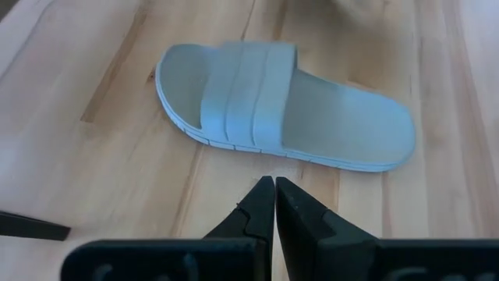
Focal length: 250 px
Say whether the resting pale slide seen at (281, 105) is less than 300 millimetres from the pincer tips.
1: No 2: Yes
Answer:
2
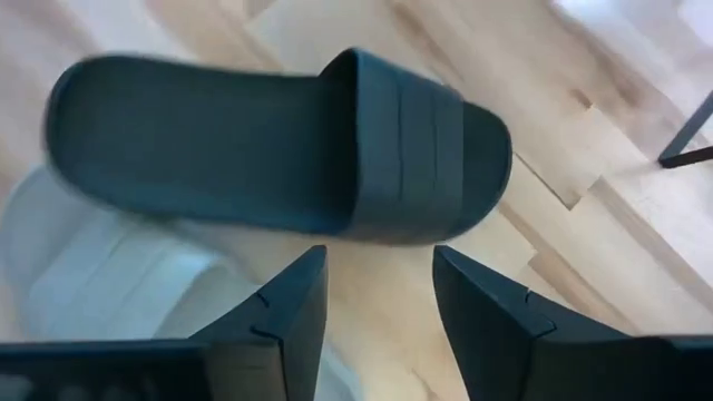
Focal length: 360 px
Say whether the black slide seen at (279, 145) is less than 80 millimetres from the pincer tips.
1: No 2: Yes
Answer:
1
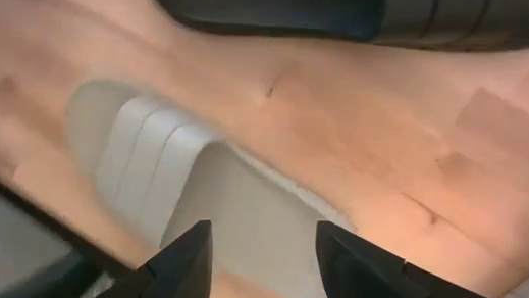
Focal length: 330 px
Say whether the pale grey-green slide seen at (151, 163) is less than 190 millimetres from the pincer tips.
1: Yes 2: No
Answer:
1
